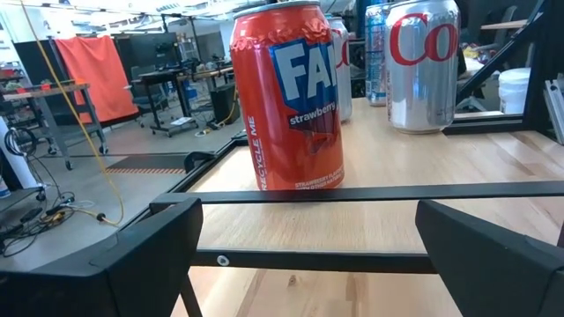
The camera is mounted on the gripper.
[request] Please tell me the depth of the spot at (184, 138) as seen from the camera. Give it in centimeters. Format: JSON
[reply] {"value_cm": 426.9}
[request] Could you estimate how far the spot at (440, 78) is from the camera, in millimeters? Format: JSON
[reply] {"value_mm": 270}
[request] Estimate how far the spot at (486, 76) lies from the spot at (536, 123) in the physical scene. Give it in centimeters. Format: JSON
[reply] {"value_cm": 15.9}
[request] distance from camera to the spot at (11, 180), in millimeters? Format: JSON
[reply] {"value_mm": 2925}
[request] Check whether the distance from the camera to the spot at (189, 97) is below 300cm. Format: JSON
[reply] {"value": false}
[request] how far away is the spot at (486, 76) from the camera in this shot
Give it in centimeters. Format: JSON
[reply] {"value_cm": 63.0}
